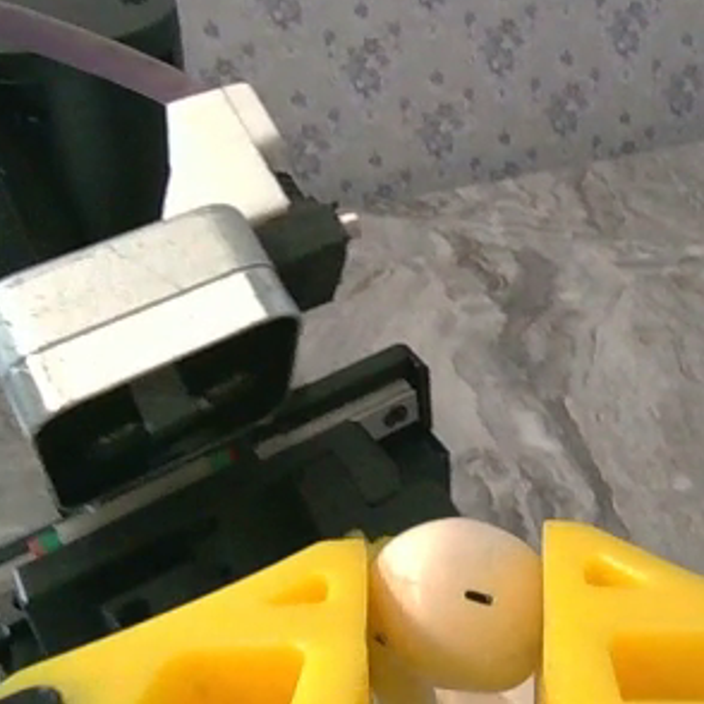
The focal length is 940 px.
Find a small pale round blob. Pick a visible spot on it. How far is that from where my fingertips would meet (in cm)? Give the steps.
Where the fingertips would meet: at (454, 585), depth ~ 9.3 cm
Small pale round blob: at (453, 611), depth ~ 8.0 cm
Forward = object depth - fingertip depth = 8.0 - 9.3 = -1.3 cm
Right of the fingertips ~ 0.0 cm
Down from the fingertips ~ -0.3 cm
Distance = sqrt(forward**2 + right**2 + down**2) = sqrt((-1.3)**2 + 0.0**2 + (-0.3)**2) = 1.3 cm
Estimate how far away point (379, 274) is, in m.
0.66
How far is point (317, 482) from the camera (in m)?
0.18
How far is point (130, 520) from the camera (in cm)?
17.5
